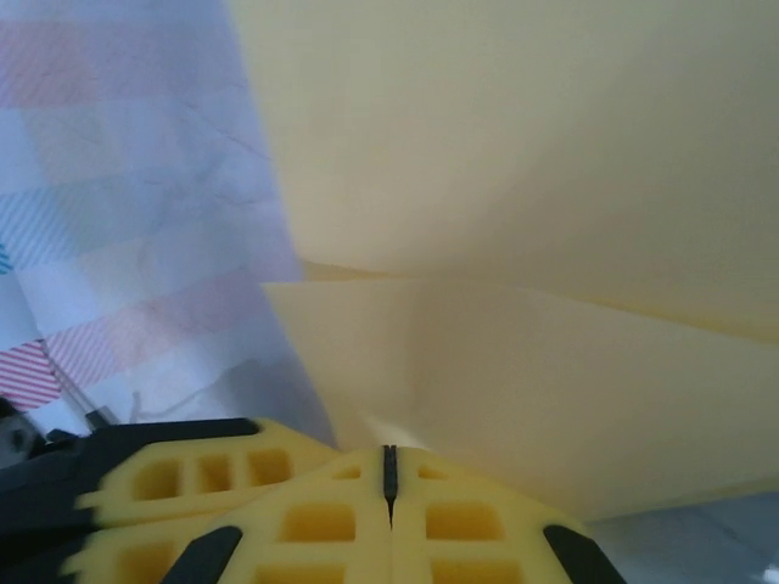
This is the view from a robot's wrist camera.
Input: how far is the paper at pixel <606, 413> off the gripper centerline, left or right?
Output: right 0.031 m
